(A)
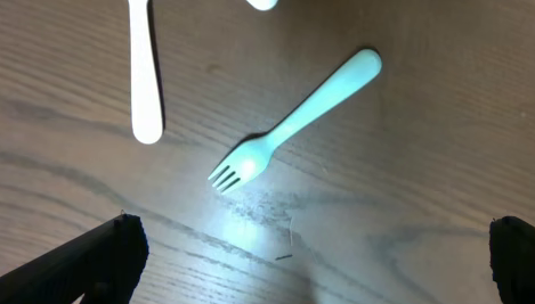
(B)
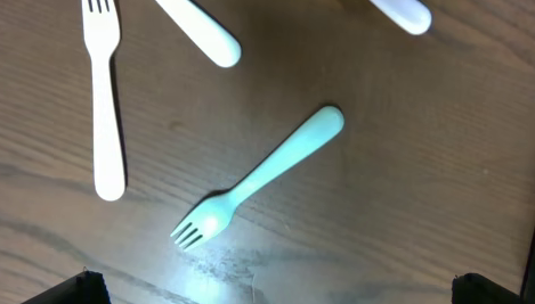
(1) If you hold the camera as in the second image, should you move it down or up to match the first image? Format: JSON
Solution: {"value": "down"}
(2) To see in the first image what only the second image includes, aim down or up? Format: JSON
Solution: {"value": "up"}
